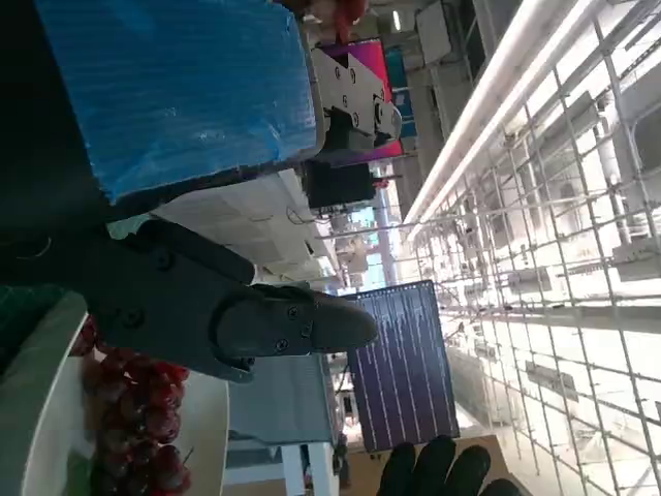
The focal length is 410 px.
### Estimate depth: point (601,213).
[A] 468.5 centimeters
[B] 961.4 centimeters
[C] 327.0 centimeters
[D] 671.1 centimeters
C

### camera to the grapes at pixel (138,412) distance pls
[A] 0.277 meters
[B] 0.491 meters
A

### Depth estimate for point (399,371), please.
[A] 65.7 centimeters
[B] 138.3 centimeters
B

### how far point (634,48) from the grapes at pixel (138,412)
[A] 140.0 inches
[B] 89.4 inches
A

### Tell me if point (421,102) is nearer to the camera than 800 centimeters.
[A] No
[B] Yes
B

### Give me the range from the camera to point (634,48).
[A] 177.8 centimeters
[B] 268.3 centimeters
B

